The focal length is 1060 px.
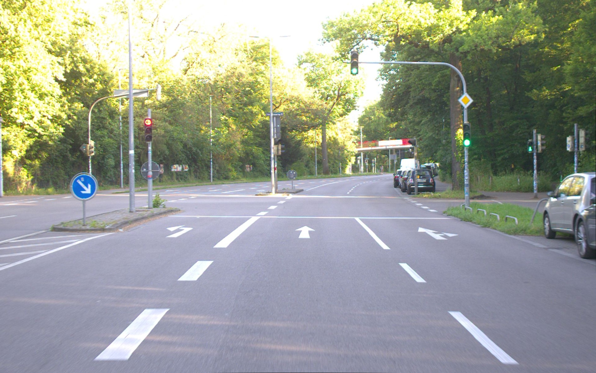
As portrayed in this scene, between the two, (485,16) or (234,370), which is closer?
(234,370)

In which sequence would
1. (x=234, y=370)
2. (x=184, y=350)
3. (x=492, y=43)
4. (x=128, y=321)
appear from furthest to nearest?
(x=492, y=43) → (x=128, y=321) → (x=184, y=350) → (x=234, y=370)

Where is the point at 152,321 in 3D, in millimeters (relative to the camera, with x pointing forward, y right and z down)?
(10670, -1435, 1381)

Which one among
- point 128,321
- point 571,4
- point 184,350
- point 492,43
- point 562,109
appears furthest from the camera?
point 562,109

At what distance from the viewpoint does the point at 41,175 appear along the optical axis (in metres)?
60.3

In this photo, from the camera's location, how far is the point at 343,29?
57842 millimetres

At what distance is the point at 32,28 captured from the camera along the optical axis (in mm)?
53707

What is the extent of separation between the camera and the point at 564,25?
183ft

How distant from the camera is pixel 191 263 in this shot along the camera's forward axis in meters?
17.2

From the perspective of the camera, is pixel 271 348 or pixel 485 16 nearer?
pixel 271 348

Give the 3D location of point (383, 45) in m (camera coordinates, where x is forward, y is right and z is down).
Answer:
(57.73, 4.76, -7.39)

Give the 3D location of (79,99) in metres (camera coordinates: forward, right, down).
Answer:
(65.57, -13.33, -5.06)

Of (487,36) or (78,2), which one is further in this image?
(78,2)

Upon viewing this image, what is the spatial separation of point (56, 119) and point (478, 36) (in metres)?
24.1

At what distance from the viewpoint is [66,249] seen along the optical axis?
1968 cm

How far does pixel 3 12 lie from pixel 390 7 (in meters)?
18.9

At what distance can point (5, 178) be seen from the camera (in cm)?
5535

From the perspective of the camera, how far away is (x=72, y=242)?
21248mm

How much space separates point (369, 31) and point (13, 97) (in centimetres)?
1965

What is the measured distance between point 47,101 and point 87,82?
499 inches

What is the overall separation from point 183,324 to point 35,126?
51.2 metres

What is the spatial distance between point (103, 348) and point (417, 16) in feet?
140

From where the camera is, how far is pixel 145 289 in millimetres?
13482
